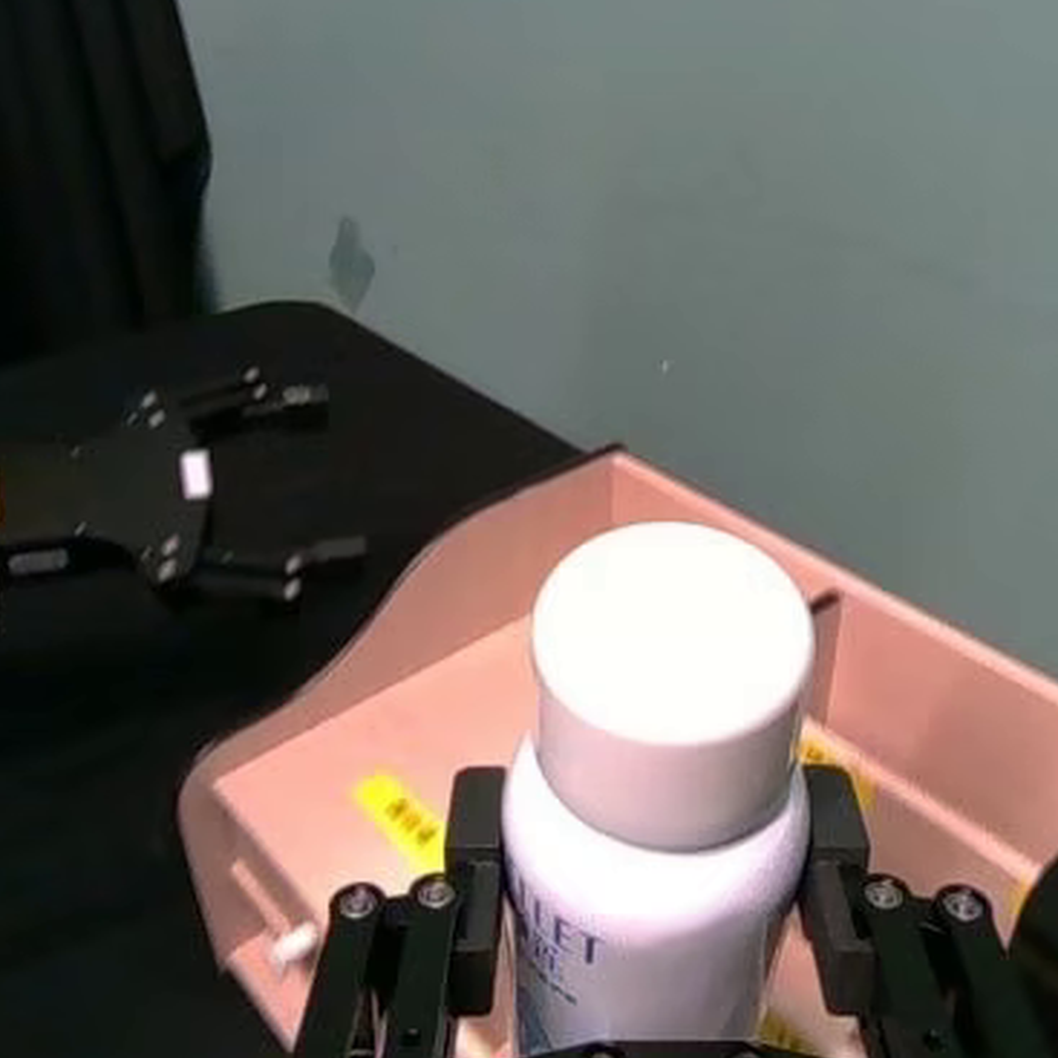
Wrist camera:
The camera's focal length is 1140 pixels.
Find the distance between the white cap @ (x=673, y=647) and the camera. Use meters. 0.130
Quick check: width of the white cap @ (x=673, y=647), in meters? 0.030
